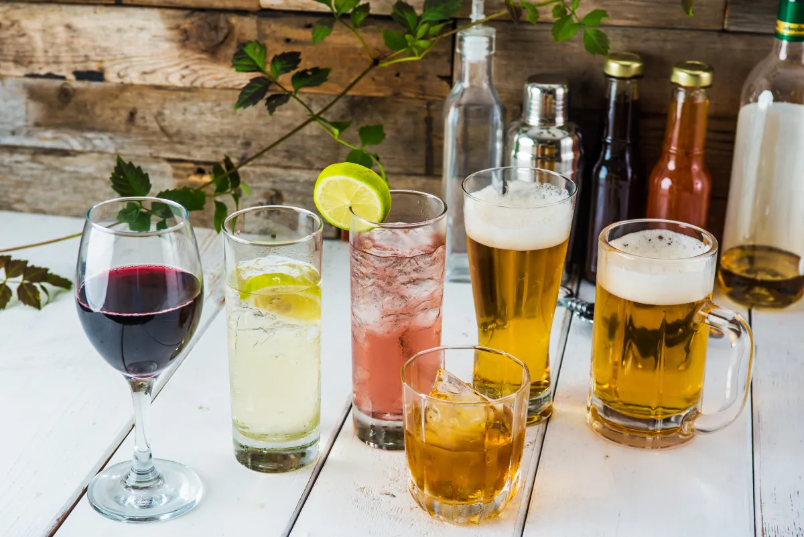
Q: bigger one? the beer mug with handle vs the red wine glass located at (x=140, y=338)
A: The red wine glass
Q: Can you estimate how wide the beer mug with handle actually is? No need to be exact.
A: Approx. 10 cm
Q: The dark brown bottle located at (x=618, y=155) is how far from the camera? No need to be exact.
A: Approx. 117 cm
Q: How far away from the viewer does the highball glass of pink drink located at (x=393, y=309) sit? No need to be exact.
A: Approx. 92 cm
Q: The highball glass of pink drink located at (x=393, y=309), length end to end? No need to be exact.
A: Approx. 17 cm
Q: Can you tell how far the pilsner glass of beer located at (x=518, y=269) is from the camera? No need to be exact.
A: Approx. 94 cm
